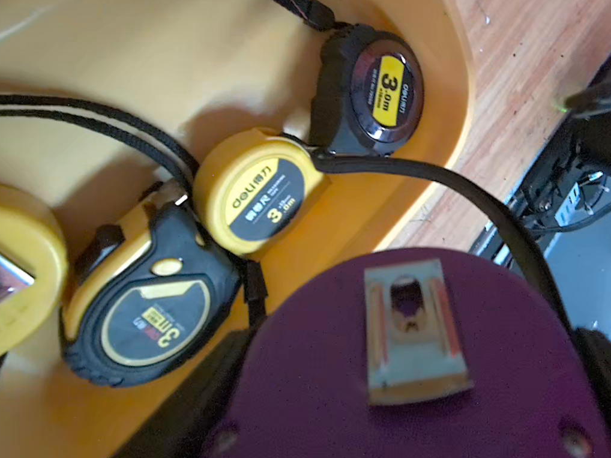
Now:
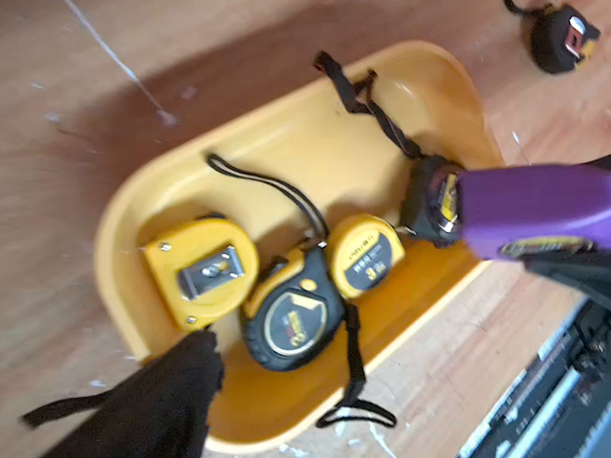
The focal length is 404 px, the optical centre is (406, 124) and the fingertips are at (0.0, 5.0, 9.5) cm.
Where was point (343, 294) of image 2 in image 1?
[235, 252]
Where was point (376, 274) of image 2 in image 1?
[282, 213]
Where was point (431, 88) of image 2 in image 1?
out of view
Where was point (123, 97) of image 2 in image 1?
out of view
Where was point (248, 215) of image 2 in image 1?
[29, 164]
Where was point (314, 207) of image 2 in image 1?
[162, 132]
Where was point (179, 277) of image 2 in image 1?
out of view
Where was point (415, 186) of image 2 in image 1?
[330, 78]
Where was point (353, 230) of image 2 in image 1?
[236, 165]
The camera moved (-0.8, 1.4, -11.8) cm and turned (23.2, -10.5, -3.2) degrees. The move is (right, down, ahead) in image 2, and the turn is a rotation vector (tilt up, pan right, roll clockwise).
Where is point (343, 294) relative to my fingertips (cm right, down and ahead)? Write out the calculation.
Match in image 1: (235, 252)
Lens distortion: small
Without the rotation = (235, 252) rotated by (-23.2, 10.5, 3.2) degrees = (275, 443)
Disparity in y = 443 − 294 = 149 px
Pixels from centre = 443 − 124 = 319 px
Depth = (focal length × move down − pixels from centre × move ahead) / disparity = (404 × 1.4 − 319 × (-11.8)) / 149 = (565.6 − (-3764.2)) / 149 = 4329.8 / 149 = 29.1 cm
Right of the camera ≈ -4.6 cm
Down from the camera ≈ 11.5 cm
From the fingertips = (right, down, depth) − fingertips = (-4.6, 11.5, 29.1) − (0.0, 5.0, 9.5) = (-4.6, 6.5, 19.6) cm
Would the fingertips close on that exact spot? no
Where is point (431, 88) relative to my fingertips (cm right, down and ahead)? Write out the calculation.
Match in image 1: out of view, so can't triangulate
Estimated depth ≈ 33.7 cm
Right of the camera ≈ 2.1 cm
Down from the camera ≈ -2.8 cm
From the fingertips = (right, down, depth) − fingertips = (2.1, -2.8, 33.7) − (0.0, 5.0, 9.5) = (2.1, -7.8, 24.2) cm
Would the fingertips close on that exact spot? no
